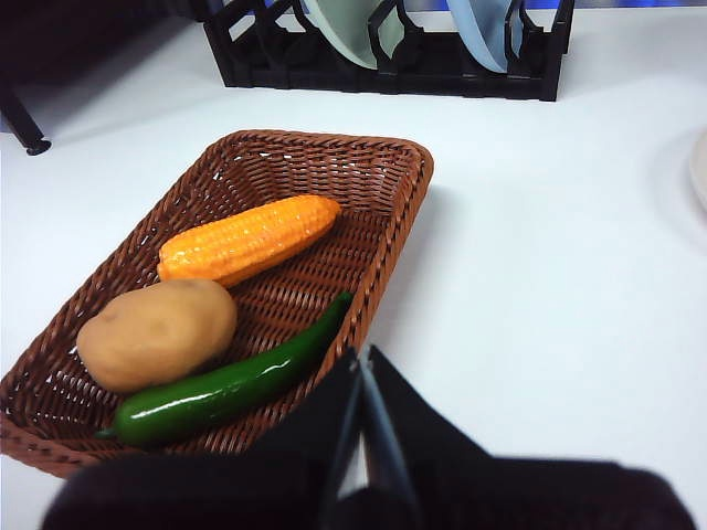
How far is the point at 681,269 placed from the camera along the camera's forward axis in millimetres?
352

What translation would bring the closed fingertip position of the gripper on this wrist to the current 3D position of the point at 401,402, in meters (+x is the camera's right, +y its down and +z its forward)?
(0.008, 0.001, -0.037)

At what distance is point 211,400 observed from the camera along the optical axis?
0.282 meters

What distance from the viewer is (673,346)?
1.026 feet

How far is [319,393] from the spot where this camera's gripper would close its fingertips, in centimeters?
3.5

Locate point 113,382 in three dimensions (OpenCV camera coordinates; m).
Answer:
(-0.141, 0.067, 0.283)

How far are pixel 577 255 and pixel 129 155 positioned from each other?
1.608ft

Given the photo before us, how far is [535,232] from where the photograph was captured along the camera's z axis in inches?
15.72

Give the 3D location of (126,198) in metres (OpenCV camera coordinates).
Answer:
(-0.244, -0.068, 0.519)

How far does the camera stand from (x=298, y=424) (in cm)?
8.8

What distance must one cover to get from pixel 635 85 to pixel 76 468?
0.580m

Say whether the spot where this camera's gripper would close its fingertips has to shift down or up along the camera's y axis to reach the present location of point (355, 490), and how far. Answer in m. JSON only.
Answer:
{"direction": "down", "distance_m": 0.032}

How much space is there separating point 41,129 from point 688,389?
2.480 feet

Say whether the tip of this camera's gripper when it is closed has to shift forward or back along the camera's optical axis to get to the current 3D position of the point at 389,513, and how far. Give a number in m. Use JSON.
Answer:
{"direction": "back", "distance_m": 0.043}

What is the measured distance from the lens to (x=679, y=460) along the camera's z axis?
0.266 metres

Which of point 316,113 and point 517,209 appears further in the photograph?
point 316,113

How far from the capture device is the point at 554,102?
52.3 centimetres

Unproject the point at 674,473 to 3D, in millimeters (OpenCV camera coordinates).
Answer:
(165, 111, 263)

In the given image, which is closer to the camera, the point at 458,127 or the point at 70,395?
the point at 70,395

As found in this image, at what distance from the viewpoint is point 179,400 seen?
28.0cm

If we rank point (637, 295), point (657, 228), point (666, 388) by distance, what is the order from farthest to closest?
point (657, 228) > point (637, 295) > point (666, 388)

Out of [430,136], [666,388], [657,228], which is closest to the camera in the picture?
[666,388]

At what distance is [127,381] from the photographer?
0.283 m

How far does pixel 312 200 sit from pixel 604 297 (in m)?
0.221

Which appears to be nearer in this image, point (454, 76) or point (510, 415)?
point (510, 415)

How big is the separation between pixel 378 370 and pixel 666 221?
0.362 m

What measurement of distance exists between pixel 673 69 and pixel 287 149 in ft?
1.389
